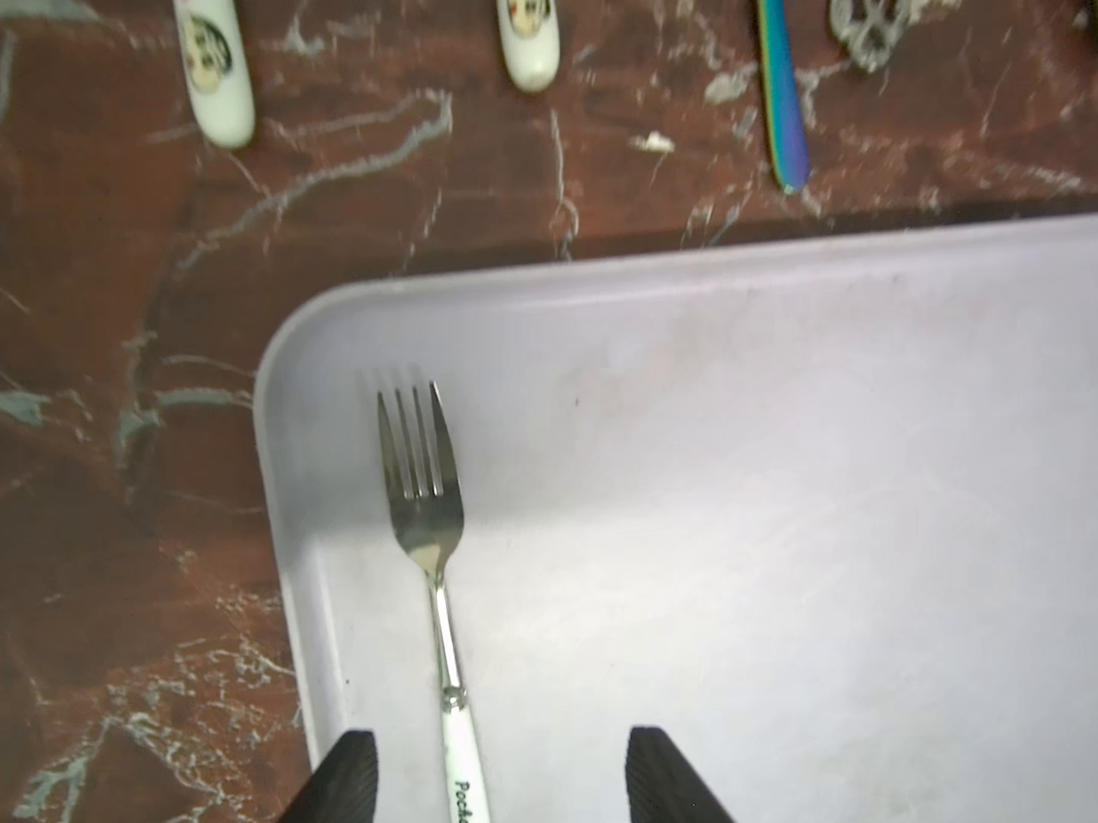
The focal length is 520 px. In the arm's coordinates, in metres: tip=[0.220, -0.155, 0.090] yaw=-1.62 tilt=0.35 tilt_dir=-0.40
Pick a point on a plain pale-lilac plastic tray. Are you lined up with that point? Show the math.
Plain pale-lilac plastic tray: at (881, 558)
Going straight down, the gripper lands at: (472, 585)
Error right in the image ≈ 0.146 m
Error up in the image ≈ 0.004 m
Image right, in the arm's axes = (cos(yaw), sin(yaw)) = (cos(-1.62), sin(-1.62)) = (-0.049, -0.999)
Image up, in the arm's axes = (-sin(yaw), cos(yaw)) = (0.999, -0.049)
Move = error right · image right + error up · image up = 0.146 · (-0.049, -0.999) + 0.004 · (0.999, -0.049) = (-0.003, -0.146) m
Target = tip + move = (0.220, -0.155) + (-0.003, -0.146) = (0.217, -0.301) m
Distance to move = √((-0.003)² + (-0.146)²) = 0.146 m
Lined up (within 0.02 m)? 0.146 ≥ 0.02, so no
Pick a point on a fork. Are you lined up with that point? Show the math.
Fork: at (424, 510)
Going straight down, the gripper lands at: (472, 585)
Error right in the image ≈ -0.016 m
Error up in the image ≈ 0.024 m
Image right, in the arm's axes = (cos(yaw), sin(yaw)) = (cos(-1.62), sin(-1.62)) = (-0.049, -0.999)
Image up, in the arm's axes = (-sin(yaw), cos(yaw)) = (0.999, -0.049)
Move = error right · image right + error up · image up = -0.016 · (-0.049, -0.999) + 0.024 · (0.999, -0.049) = (0.025, 0.015) m
Target = tip + move = (0.220, -0.155) + (0.025, 0.015) = (0.245, -0.140) m
Distance to move = √(0.025² + 0.015²) = 0.029 m
Lined up (within 0.02 m)? 0.029 ≥ 0.02, so no
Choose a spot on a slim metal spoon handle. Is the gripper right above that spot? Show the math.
Slim metal spoon handle: at (786, 103)
Going straight down, the gripper lands at: (472, 585)
Error right in the image ≈ 0.098 m
Error up in the image ≈ 0.143 m
Image right, in the arm's axes = (cos(yaw), sin(yaw)) = (cos(-1.62), sin(-1.62)) = (-0.049, -0.999)
Image up, in the arm's axes = (-sin(yaw), cos(yaw)) = (0.999, -0.049)
Move = error right · image right + error up · image up = 0.098 · (-0.049, -0.999) + 0.143 · (0.999, -0.049) = (0.138, -0.105) m
Target = tip + move = (0.220, -0.155) + (0.138, -0.105) = (0.358, -0.260) m
Distance to move = √(0.138² + (-0.105)²) = 0.173 m
Lined up (within 0.02 m)? 0.173 ≥ 0.02, so no
